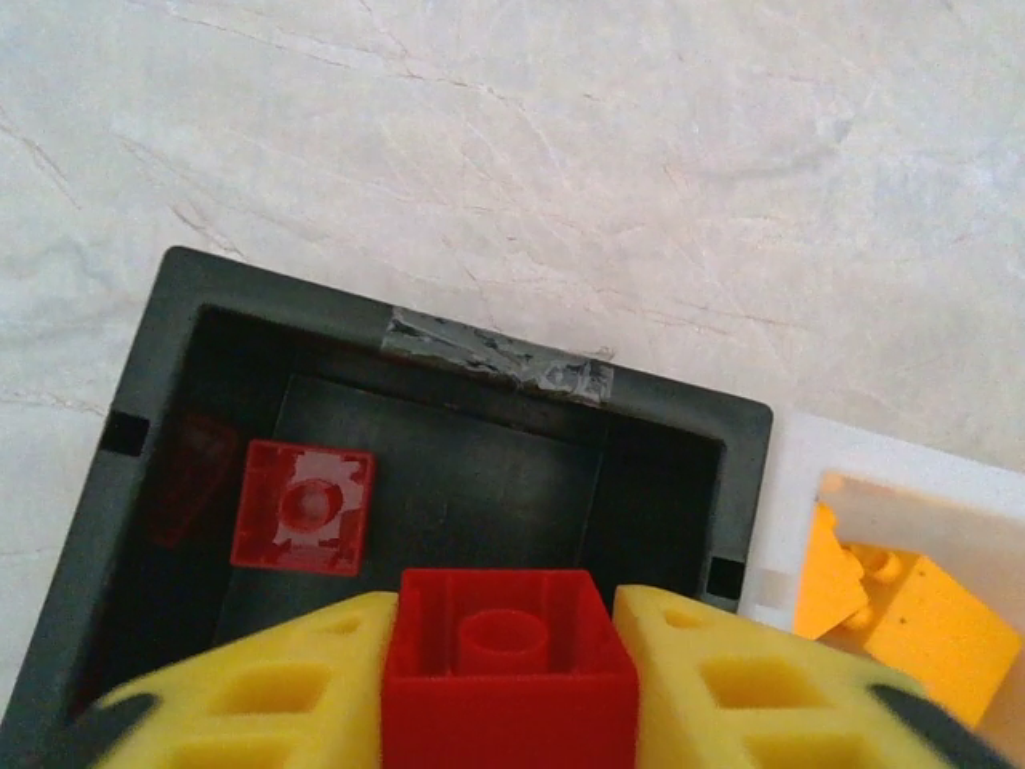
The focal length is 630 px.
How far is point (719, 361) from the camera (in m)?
0.21
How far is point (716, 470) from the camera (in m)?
0.12
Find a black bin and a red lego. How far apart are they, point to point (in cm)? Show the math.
Black bin: pixel (482, 343), depth ≈ 11.8 cm
Red lego: pixel (510, 681), depth ≈ 7.3 cm
Offset in the image plane ≈ 4.3 cm
Depth offset = 11.8 - 7.3 = 4.5 cm
Straight-line distance = √(offset in the image plane² + depth offset²) = √(4.3² + 4.5²) = 6.2 cm
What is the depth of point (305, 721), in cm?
5.8
